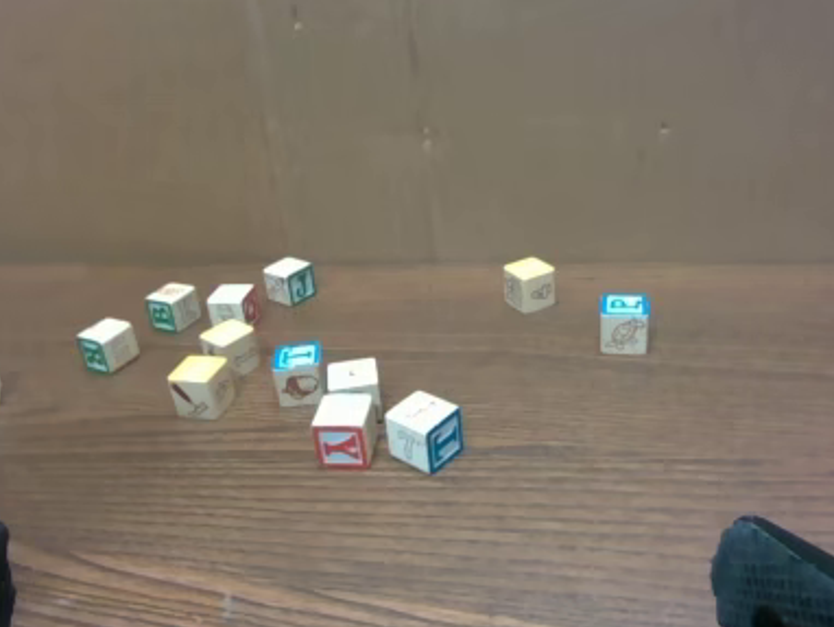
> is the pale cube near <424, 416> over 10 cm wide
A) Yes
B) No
B
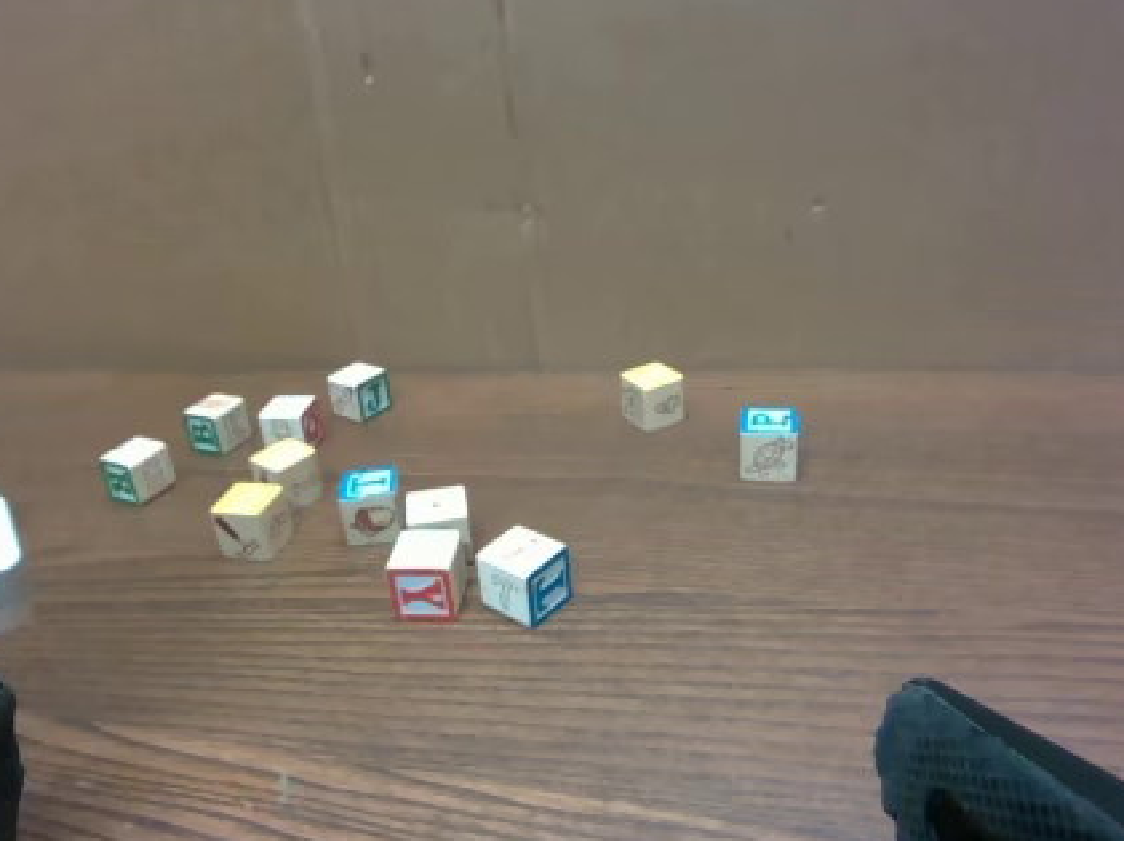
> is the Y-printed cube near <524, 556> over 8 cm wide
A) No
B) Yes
A
